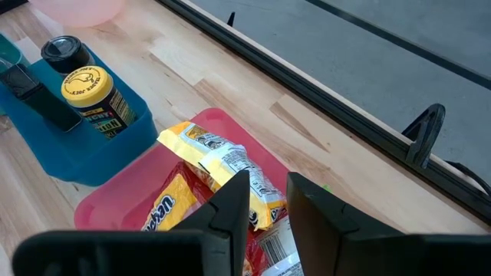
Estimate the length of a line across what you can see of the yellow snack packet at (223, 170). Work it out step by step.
Real size ≈ 4.4 cm
Edge pixels: (209, 186), (244, 148)
Size in the image = √((244 − 209)² + (186 − 148)²) = 52 px
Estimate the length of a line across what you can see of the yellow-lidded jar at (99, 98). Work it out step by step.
Real size ≈ 4.6 cm
Edge pixels: (81, 114), (114, 87)
Size in the image = √((114 − 81)² + (114 − 87)²) = 43 px
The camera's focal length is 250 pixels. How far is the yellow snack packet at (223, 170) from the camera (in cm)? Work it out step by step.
Depth = focal length × real size ÷ size in the image = 250 × 4.4 ÷ 52 = 21.2 cm
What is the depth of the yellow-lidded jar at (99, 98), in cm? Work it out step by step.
Depth = focal length × real size ÷ size in the image = 250 × 4.6 ÷ 43 = 26.7 cm
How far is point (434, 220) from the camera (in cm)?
28.9
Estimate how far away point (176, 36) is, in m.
0.45
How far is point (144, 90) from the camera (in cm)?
39.4
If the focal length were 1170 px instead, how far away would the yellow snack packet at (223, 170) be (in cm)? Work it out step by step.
Depth = focal length × real size ÷ size in the image = 1170 × 4.4 ÷ 52 = 99.0 cm
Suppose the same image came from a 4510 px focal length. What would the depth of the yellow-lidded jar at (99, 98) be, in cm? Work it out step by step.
Depth = focal length × real size ÷ size in the image = 4510 × 4.6 ÷ 43 = 482.5 cm
